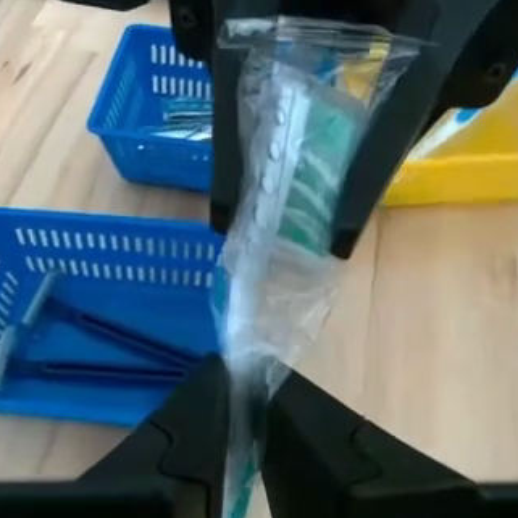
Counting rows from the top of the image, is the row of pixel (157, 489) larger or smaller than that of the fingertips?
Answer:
larger
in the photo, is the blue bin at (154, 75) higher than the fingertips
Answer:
yes
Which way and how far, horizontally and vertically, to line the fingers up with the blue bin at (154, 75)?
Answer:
4.1 cm to the left, 7.6 cm up
